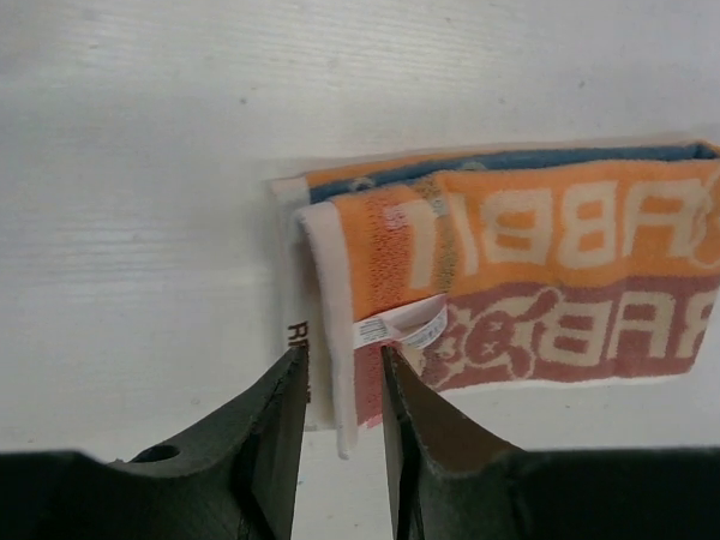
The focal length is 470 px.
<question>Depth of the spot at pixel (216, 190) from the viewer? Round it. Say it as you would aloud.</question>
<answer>Twenty centimetres</answer>
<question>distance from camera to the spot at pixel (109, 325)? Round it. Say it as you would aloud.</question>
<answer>Twenty-one centimetres</answer>
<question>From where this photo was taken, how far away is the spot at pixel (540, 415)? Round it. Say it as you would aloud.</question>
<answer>Thirty centimetres</answer>
